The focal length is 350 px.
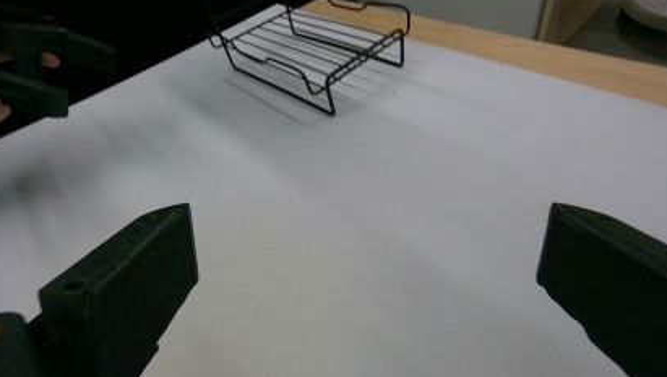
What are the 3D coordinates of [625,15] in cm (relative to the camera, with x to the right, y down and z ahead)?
(125.6, -74.4, 151.0)

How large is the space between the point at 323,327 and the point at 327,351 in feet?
0.05

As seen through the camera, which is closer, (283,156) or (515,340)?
(515,340)

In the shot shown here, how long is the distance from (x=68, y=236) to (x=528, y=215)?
1.197ft

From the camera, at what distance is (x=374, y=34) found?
459mm

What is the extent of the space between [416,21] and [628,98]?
29.1 centimetres

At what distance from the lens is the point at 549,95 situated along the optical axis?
315 mm

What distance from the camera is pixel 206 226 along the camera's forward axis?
280 millimetres

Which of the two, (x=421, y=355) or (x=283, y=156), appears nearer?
(x=421, y=355)

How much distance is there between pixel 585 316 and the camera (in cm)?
7.9

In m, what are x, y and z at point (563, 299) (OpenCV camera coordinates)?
(0.055, 0.027, 0.084)

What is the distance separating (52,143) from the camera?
41.5 centimetres

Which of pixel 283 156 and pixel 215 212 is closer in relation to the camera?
pixel 215 212

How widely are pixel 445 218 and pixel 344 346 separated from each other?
0.360 feet

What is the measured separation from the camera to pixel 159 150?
36.7 centimetres

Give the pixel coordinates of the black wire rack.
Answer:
[315, 51]

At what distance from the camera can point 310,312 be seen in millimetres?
215

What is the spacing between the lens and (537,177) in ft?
0.84
